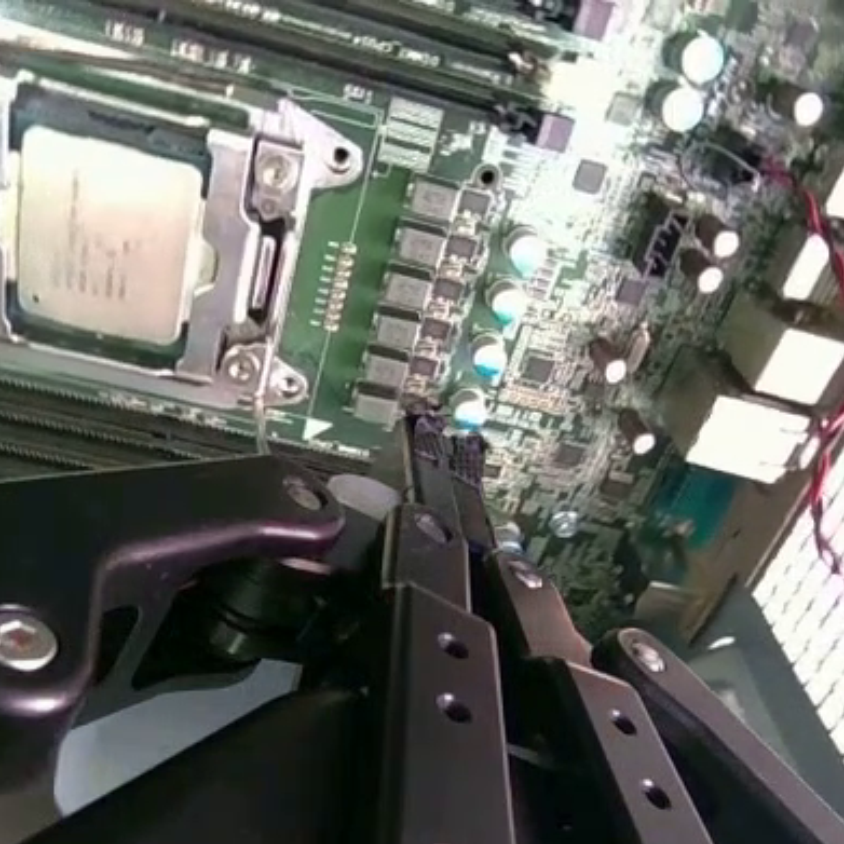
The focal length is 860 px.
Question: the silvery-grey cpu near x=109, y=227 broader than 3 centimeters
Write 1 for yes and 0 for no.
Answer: 1

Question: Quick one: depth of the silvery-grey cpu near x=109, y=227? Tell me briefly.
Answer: The camera is 18.7 centimeters from the silvery-grey cpu near x=109, y=227.

